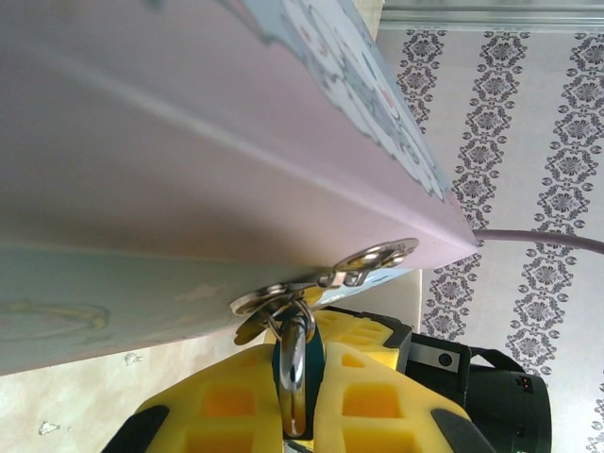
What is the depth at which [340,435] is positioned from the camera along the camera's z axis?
0.06m

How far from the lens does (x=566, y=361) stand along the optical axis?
0.58 meters

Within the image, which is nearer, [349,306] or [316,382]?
[316,382]

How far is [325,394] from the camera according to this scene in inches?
2.63

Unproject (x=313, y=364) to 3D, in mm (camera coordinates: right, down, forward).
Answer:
(4, 28, 77)

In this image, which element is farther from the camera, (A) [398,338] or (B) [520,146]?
(B) [520,146]

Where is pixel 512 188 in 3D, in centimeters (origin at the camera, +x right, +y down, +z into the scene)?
(36.3, -6.9, 61.6)

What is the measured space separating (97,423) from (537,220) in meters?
0.66

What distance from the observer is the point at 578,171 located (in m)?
0.59

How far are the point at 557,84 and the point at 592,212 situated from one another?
0.708ft

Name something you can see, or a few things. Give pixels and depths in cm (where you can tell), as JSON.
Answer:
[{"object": "padlock", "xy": [294, 373], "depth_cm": 6.7}, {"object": "metal hasp", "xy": [364, 264]}]

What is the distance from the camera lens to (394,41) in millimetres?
687

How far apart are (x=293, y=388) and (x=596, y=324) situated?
696 millimetres

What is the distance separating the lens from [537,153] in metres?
0.61

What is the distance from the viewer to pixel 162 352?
9.58 inches

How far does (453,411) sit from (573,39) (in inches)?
29.96

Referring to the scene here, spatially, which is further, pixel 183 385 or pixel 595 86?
pixel 595 86

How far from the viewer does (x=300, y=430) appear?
0.228 ft
